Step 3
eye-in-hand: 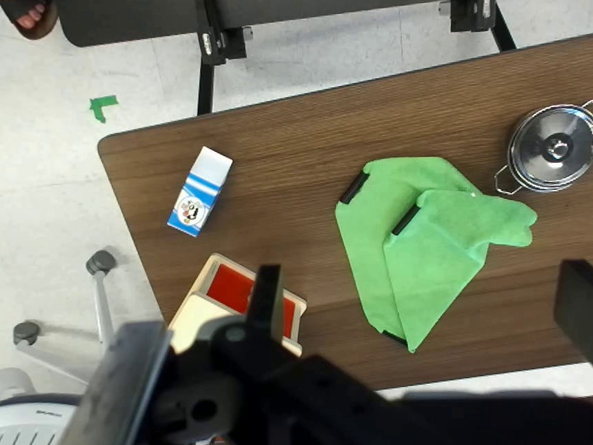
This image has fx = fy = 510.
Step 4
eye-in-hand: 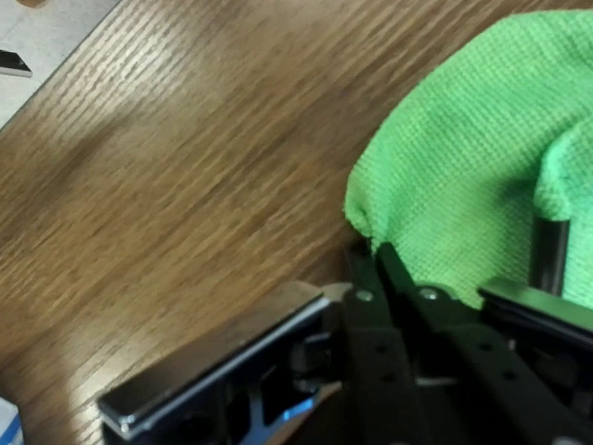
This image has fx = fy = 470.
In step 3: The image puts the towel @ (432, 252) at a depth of six hundred forty-five millimetres.
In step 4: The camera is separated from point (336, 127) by one hundred seventy-one millimetres.
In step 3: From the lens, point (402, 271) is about six hundred sixty-six millimetres away.
